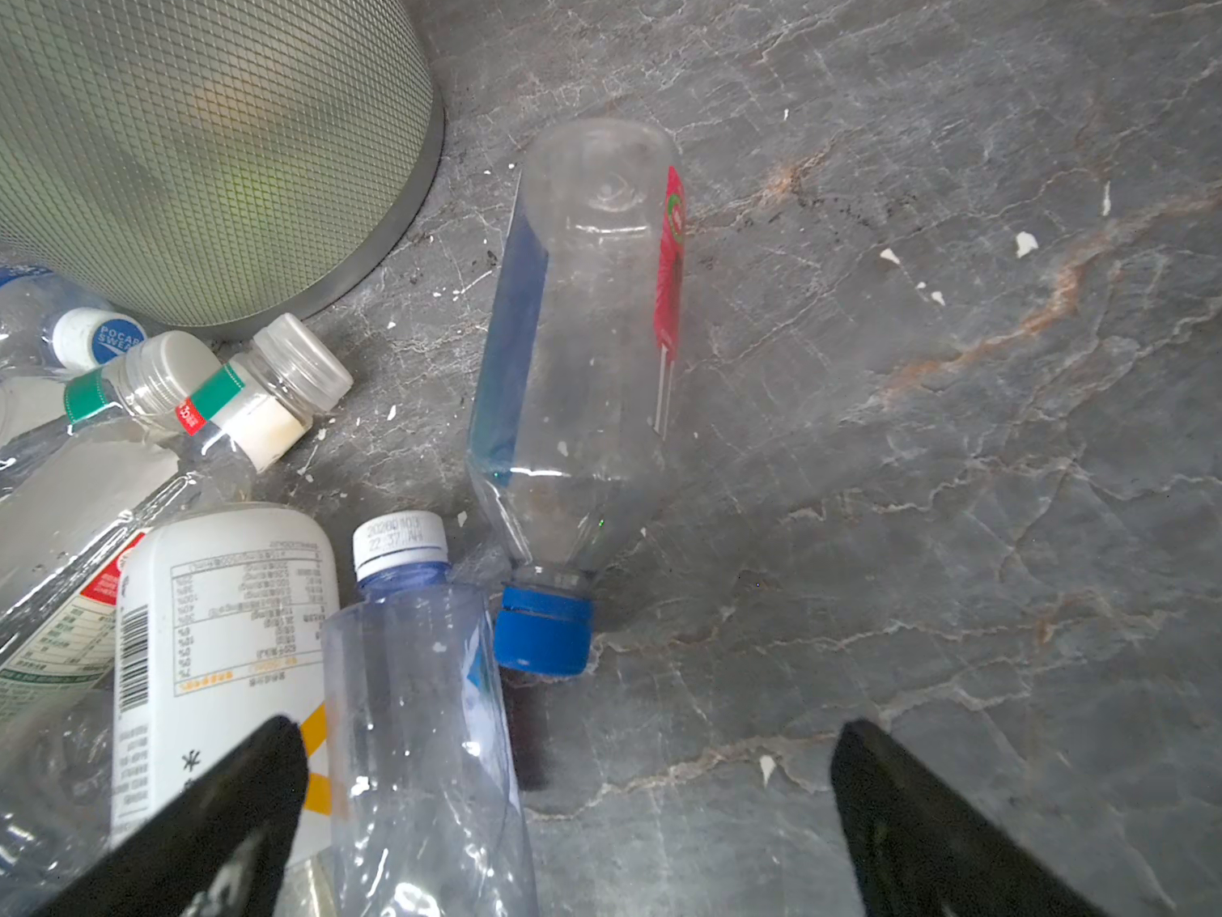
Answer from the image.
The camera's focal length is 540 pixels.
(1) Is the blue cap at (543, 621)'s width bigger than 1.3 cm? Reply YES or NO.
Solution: YES.
